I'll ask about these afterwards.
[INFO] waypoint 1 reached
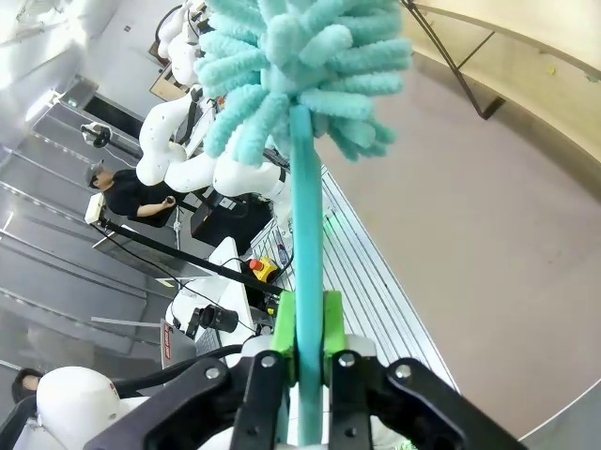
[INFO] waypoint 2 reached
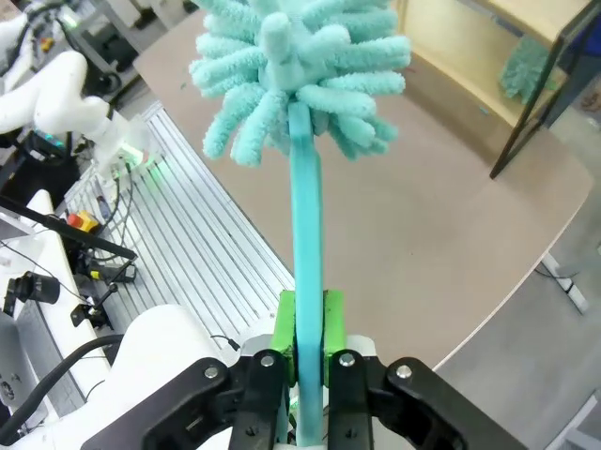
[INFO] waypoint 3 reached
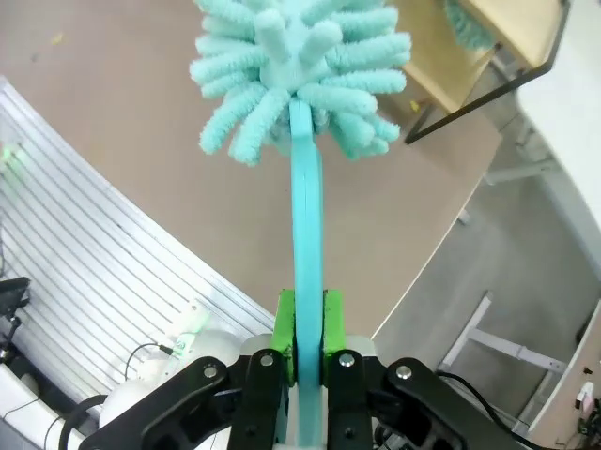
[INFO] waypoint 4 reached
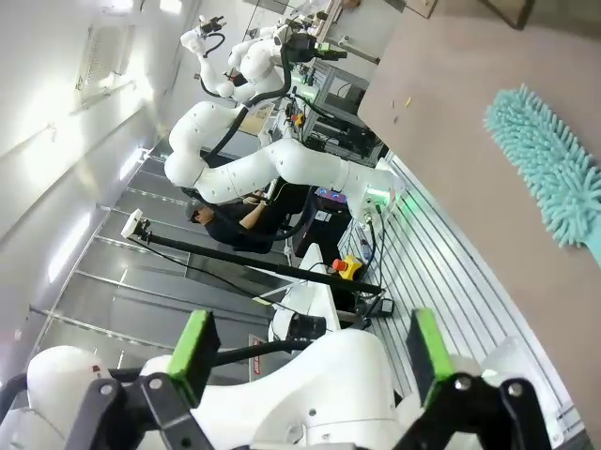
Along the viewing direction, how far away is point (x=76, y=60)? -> 222.3 centimeters.
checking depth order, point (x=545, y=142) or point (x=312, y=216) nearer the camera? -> Point (x=545, y=142).
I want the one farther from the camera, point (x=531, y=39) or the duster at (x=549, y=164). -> Point (x=531, y=39).
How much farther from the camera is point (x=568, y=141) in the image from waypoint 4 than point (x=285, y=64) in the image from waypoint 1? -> 25.6 centimeters.
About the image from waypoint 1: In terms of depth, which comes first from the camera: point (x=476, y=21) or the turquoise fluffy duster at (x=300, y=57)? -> The turquoise fluffy duster at (x=300, y=57).
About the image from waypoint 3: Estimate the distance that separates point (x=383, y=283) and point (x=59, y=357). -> 74.4 centimeters.
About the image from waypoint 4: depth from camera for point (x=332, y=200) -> 267.9 centimeters.
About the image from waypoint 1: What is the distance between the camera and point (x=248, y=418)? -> 7.7 centimeters.
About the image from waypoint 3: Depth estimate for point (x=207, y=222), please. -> 54.6 centimeters.
